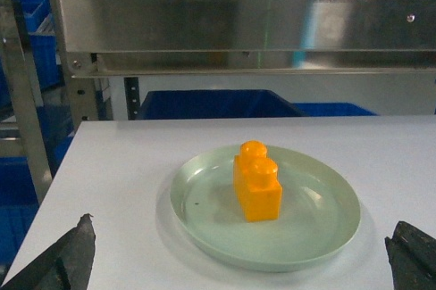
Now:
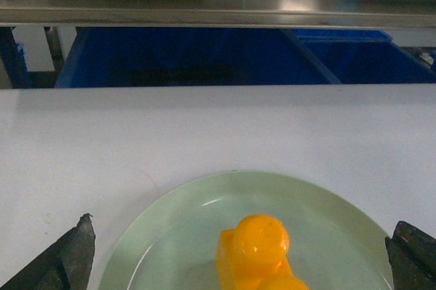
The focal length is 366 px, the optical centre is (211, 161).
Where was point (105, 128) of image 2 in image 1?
[168, 135]
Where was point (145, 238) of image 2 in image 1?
[194, 173]
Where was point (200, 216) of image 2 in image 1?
[225, 166]
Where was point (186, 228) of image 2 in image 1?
[217, 171]
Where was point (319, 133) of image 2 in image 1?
[301, 135]
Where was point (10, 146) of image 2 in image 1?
[115, 144]
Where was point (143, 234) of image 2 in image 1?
[193, 171]
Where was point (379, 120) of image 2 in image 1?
[343, 129]
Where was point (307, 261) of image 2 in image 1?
[287, 184]
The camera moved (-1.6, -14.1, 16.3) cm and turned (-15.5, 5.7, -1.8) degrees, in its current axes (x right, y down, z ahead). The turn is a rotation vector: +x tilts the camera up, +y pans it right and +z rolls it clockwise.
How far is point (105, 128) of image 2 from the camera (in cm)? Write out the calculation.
Same point in image 1: (168, 135)
Lens distortion: small
With the camera's turn undone = (168, 135) rotated by (15.5, -5.7, 1.8) degrees = (129, 27)
Parallax in y = 27 - 128 = -101 px
Pixels from centre = 27 - 161 = -134 px
Depth = (focal length × move down - pixels from centre × move ahead) / parallax = (366 × (-14.1) - (-134) × 16.3) / (-101) = (-5160.6 - (-2184.2)) / (-101) = -2976.4 / (-101) = 29.5 cm
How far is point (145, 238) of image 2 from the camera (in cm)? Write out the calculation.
Same point in image 1: (194, 173)
Lens distortion: small
With the camera's turn undone = (194, 173) rotated by (15.5, -5.7, 1.8) degrees = (157, 71)
Parallax in y = 71 - 238 = -167 px
Pixels from centre = 71 - 161 = -90 px
Depth = (focal length × move down - pixels from centre × move ahead) / parallax = (366 × (-14.1) - (-90) × 16.3) / (-167) = (-5160.6 - (-1467)) / (-167) = -3693.6 / (-167) = 22.1 cm
